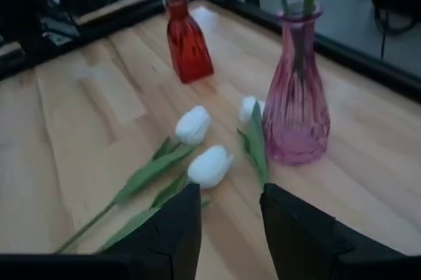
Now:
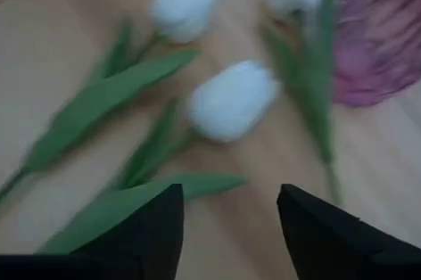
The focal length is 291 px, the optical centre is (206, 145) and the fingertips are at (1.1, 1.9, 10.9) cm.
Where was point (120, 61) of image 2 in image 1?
[161, 154]
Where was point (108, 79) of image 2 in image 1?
[154, 161]
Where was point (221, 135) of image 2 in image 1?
[205, 183]
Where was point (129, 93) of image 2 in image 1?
[164, 166]
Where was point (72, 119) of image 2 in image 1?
[137, 178]
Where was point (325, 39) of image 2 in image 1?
[256, 127]
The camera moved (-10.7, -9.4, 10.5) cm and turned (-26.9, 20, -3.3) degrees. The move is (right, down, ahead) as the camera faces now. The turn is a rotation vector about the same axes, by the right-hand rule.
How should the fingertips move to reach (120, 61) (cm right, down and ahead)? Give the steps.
In image 1: (161, 154)
Lens distortion: small
Corrected for the turn = (161, 154) rotated by (26.9, -20, 3.3) degrees = (35, -9)
Shift in x = 35 - 120 = -85 px
Pixels from centre = 35 - 206 = -171 px
Depth = (focal length * move right - pixels from centre * move ahead) / shift = (291 * (-10.7) - (-171) * 10.5) / (-85) = (-3113.7 - (-1795.5)) / (-85) = -1318.2 / (-85) = 15.5 cm
Right of the camera = (x - centre x) * depth / focal length = (120 - 206) * 15.5 / 291 = -4.6 cm
Down from the camera = (y - centre y) * depth / focal length = (61 - 145) * 15.5 / 291 = -4.5 cm
From the fingertips = (right, down, depth) - fingertips = (-4.6, -4.5, 15.5) - (1.1, 1.9, 10.9) = (-5.7, -6.4, 4.6) cm
If I closed now, would that point be between the fingertips? no
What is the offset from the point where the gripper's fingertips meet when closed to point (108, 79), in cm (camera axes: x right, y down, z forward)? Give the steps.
In image 1: (154, 161)
Lens distortion: small
Corrected for the turn = (154, 161) rotated by (26.9, -20, 3.3) degrees = (26, -1)
Shift in x = 26 - 108 = -82 px
Pixels from centre = 26 - 206 = -180 px
Depth = (focal length * move right - pixels from centre * move ahead) / shift = (291 * (-10.7) - (-180) * 10.5) / (-82) = (-3113.7 - (-1890)) / (-82) = -1223.7 / (-82) = 14.9 cm
Right of the camera = (x - centre x) * depth / focal length = (108 - 206) * 14.9 / 291 = -5.0 cm
Down from the camera = (y - centre y) * depth / focal length = (79 - 145) * 14.9 / 291 = -3.4 cm
From the fingertips = (right, down, depth) - fingertips = (-5.0, -3.4, 14.9) - (1.1, 1.9, 10.9) = (-6.1, -5.3, 4.0) cm
If I closed now, would that point be between the fingertips? no
